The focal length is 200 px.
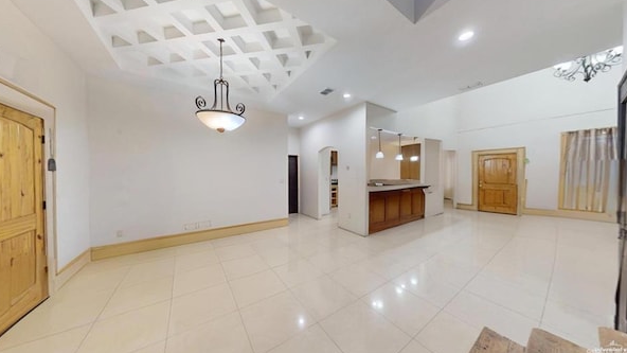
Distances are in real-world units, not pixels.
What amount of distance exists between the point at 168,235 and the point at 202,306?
221cm

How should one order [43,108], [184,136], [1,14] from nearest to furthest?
[1,14] → [43,108] → [184,136]

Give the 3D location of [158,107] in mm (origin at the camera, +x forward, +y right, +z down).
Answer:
(3562, -2809, -1241)

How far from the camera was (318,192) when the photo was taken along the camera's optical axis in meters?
5.83

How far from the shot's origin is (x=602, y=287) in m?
2.48

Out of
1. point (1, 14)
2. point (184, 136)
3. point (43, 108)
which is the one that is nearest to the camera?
point (1, 14)

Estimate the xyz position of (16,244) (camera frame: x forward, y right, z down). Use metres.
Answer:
(1.85, -2.84, 0.64)

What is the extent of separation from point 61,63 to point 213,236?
10.9 ft

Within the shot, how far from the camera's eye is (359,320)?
194 cm

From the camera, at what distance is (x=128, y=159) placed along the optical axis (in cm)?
333

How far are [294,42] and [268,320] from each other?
3.04m

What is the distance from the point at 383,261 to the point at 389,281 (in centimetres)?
57

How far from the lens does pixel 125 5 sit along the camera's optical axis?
6.34 ft

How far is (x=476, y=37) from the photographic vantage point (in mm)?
2243

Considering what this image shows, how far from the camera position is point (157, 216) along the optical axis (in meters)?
3.58

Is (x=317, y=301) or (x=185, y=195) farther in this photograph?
(x=185, y=195)

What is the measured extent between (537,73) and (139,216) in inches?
423

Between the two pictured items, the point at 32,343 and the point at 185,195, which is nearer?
the point at 32,343

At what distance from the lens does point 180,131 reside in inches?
149

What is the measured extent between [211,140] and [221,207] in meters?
1.41

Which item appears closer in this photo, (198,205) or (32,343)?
(32,343)

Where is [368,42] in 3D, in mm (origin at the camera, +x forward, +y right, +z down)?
(2320, 611, -1521)

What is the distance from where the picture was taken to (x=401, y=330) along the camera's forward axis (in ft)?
6.01
